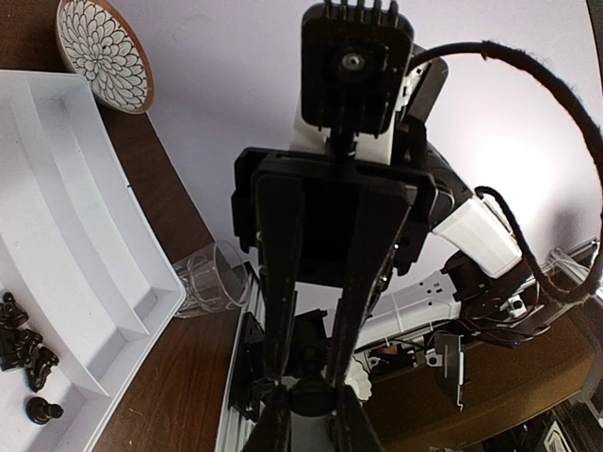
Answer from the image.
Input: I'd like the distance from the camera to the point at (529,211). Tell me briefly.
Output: The depth of the point at (529,211) is 0.582 metres.
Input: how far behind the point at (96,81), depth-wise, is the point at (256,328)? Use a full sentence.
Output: The depth of the point at (256,328) exceeds that of the point at (96,81) by 0.250 metres.
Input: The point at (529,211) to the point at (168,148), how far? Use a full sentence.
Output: The straight-line distance between the point at (529,211) and the point at (168,148) is 0.745 metres.
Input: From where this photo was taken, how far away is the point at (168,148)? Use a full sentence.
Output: Looking through the camera, the point at (168,148) is about 0.517 metres away.
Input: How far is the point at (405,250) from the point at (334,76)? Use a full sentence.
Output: The estimated distance from the point at (334,76) to the point at (405,250) is 0.104 metres.
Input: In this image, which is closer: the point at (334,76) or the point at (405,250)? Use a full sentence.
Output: From the camera's viewpoint, the closer of the point at (334,76) and the point at (405,250) is the point at (334,76).
